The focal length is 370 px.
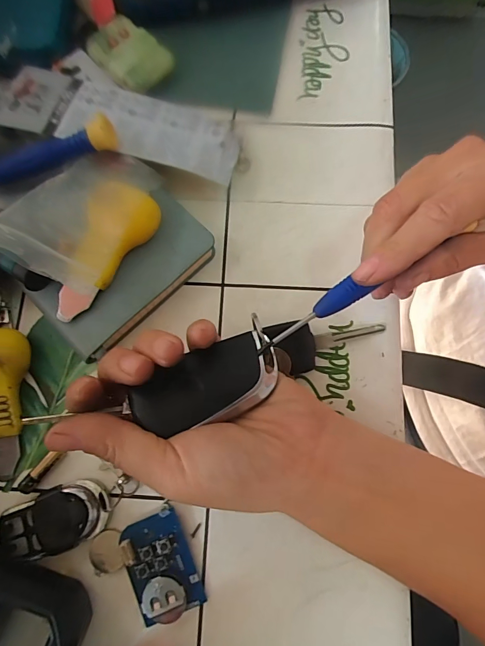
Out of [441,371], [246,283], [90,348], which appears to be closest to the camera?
[90,348]

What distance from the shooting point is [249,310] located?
0.721 feet

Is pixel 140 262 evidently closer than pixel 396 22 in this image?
Yes

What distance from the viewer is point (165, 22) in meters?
0.257

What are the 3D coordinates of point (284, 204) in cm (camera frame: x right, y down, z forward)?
(2.6, -7.5, 23.4)

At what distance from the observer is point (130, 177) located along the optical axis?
0.207 m

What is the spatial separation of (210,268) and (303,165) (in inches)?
3.64

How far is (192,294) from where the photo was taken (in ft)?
0.736

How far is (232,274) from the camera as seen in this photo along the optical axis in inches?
8.89

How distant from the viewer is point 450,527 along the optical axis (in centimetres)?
15.4

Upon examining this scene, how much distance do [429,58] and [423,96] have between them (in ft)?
0.365

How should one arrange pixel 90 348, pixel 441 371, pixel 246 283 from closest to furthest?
pixel 90 348
pixel 246 283
pixel 441 371

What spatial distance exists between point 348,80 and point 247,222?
124 millimetres

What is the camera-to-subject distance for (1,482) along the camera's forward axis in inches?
7.94

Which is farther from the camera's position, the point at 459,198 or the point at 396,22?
the point at 396,22

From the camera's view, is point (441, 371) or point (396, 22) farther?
point (396, 22)

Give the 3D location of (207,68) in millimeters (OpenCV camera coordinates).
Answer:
(-25, -185, 271)

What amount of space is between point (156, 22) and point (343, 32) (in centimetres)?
12.9

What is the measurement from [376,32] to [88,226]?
23.8 centimetres

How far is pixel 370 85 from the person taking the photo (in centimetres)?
25.0

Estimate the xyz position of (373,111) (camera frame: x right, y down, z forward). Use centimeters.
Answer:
(8.7, -14.0, 24.6)

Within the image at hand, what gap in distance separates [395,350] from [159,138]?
18.6 centimetres

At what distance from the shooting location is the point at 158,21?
256mm
